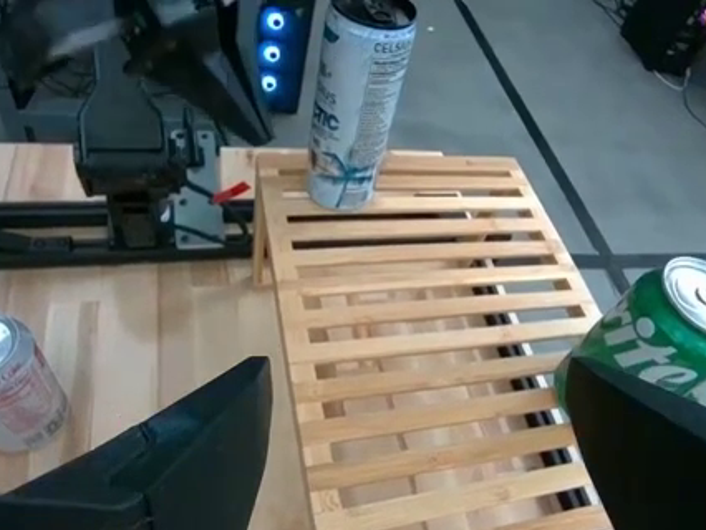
approach-axis distance from the fingertips to the green can: 15.9 cm
L/R offset from the fingertips to the green can: right 14.2 cm
